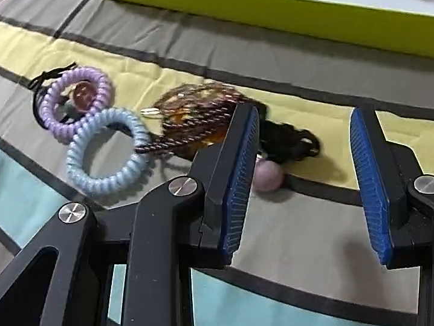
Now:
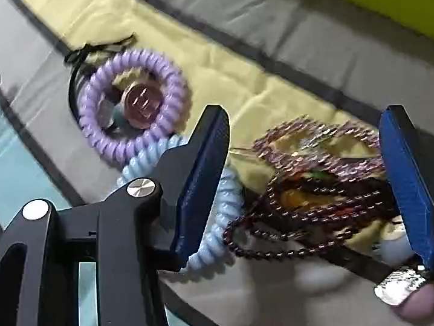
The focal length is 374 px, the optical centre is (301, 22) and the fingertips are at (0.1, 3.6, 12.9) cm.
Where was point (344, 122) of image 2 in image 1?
[209, 83]
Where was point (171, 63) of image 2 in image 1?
[100, 71]
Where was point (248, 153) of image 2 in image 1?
[152, 113]
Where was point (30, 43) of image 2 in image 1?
out of view
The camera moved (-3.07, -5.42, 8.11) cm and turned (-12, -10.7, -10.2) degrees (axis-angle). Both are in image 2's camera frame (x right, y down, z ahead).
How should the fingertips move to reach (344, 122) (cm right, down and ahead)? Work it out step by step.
Match in image 1: (209, 83)
Lens distortion: small
Without the rotation = (209, 83) rotated by (12, 10.7, 10.2) degrees = (279, -7)
Shift in y = -7 - 122 = -129 px
Pixels from centre = -7 - 22 = -29 px
Depth = (focal length * move down - pixels from centre * move ahead) / shift = (374 * (-5.42) - (-29) * 8.11) / (-129) = (-2027.08 - (-235.19)) / (-129) = -1791.89 / (-129) = 13.9 cm
Right of the camera ≈ 1.7 cm
Down from the camera ≈ 3.9 cm
Offset = (right, down, depth) - fingertips = (1.7, 3.9, 13.9) - (0.1, 3.6, 12.9) = (1.6, 0.3, 1.0) cm
Would closing now pinch that exact spot? maybe
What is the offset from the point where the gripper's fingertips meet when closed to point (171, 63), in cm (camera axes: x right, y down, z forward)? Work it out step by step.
Match in image 1: (100, 71)
Lens distortion: large, but it has little effect on this depth
Without the rotation = (100, 71) rotated by (12, 10.7, 10.2) degrees = (184, -36)
Shift in y = -36 - 63 = -99 px
Pixels from centre = -36 - 22 = -58 px
Depth = (focal length * move down - pixels from centre * move ahead) / shift = (374 * (-5.42) - (-58) * 8.11) / (-99) = (-2027.08 - (-470.38)) / (-99) = -1556.7 / (-99) = 15.7 cm
Right of the camera ≈ -5.7 cm
Down from the camera ≈ 1.8 cm
Offset = (right, down, depth) - fingertips = (-5.7, 1.8, 15.7) - (0.1, 3.6, 12.9) = (-5.8, -1.8, 2.8) cm
Would closing now pinch that exact spot? no
